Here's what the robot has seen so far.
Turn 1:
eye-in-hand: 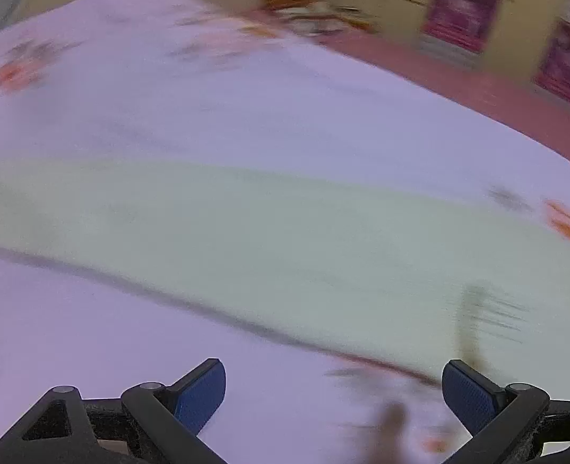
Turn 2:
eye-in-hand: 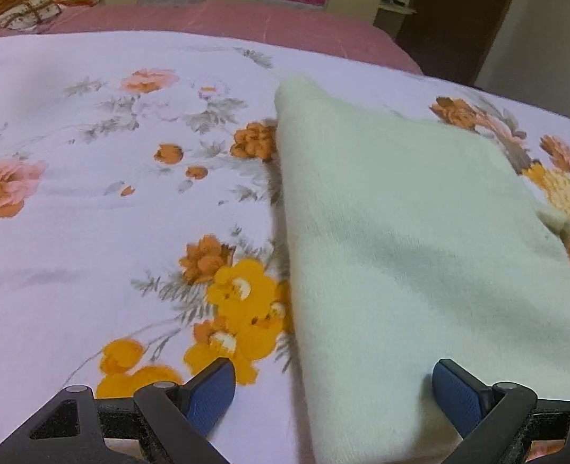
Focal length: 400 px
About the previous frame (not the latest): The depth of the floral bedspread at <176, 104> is 31.0cm.
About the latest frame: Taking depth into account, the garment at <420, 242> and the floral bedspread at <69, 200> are 19.0cm apart.
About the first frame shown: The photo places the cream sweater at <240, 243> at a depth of 21.5cm.
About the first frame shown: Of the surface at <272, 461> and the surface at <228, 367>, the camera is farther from the surface at <228, 367>.
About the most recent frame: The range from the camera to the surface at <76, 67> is 34.6cm.
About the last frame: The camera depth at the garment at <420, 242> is 17.8cm.
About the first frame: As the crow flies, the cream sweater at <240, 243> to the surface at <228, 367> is 7.3cm.
